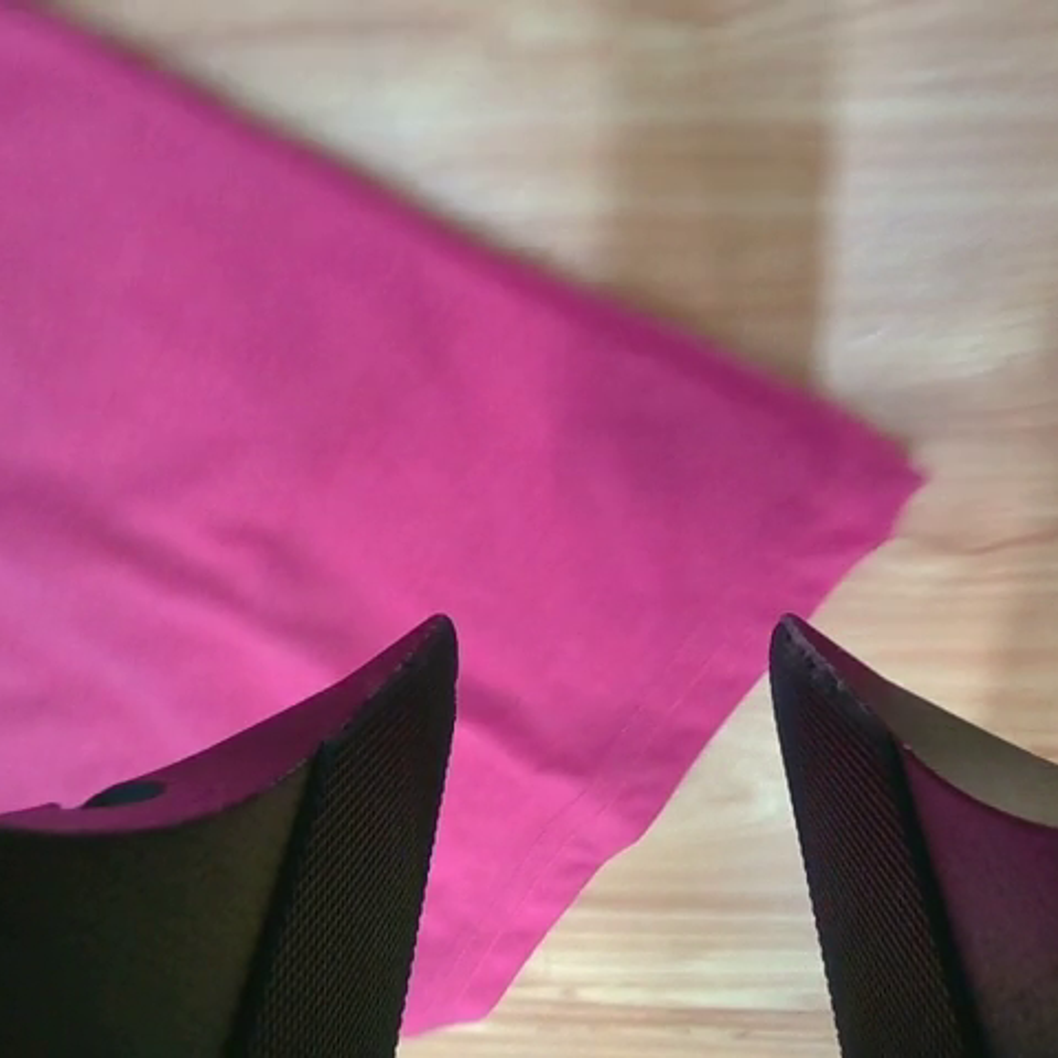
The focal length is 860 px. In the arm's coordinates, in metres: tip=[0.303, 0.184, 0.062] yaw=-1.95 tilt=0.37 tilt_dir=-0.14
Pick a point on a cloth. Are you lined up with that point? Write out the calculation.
Cloth: pixel (256, 419)
Where the gripper would land: (635, 519)
Offset right in the picture: about -0.081 m
Offset up in the picture: about 0.023 m
Picture right, in the arm's axes = (cos(yaw), sin(yaw)) = (cos(-1.95), sin(-1.95)) = (-0.370, -0.929)
Picture up, in the arm's axes = (-sin(yaw), cos(yaw)) = (0.929, -0.370)
Move = offset right * picture right + offset up * picture up = -0.081 * (-0.370, -0.929) + 0.023 * (0.929, -0.370) = (0.051, 0.067) m
Target = tip + move = (0.303, 0.184) + (0.051, 0.067) = (0.354, 0.251) m
Distance to move = sqrt(0.051^2 + 0.067^2) = 0.084 m
Lined up (within 0.02 m)? 0.084 >= 0.02, so no
